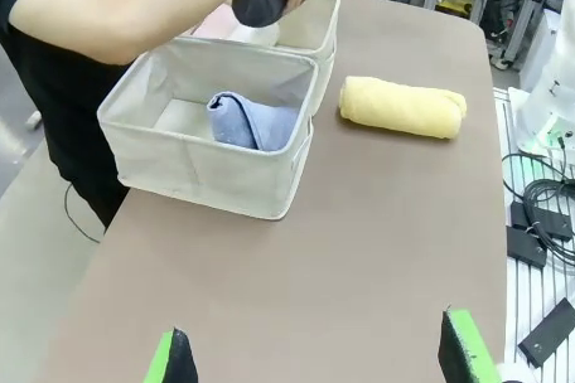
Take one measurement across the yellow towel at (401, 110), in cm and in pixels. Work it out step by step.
Real size ≈ 7.7 cm
Opposite edges: (398, 130), (406, 86)
Size in pixels = √((406 − 398)² + (130 − 86)²) = 45 px
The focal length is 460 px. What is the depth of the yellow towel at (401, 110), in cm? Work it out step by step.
Depth = focal length × real size / size in pixels = 460 × 7.7 / 45 = 78.7 cm
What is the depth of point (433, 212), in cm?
68.6
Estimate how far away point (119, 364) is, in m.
0.535
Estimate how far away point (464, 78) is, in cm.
89.3
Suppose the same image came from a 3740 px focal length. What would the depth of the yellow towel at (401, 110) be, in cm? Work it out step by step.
Depth = focal length × real size / size in pixels = 3740 × 7.7 / 45 = 640.0 cm
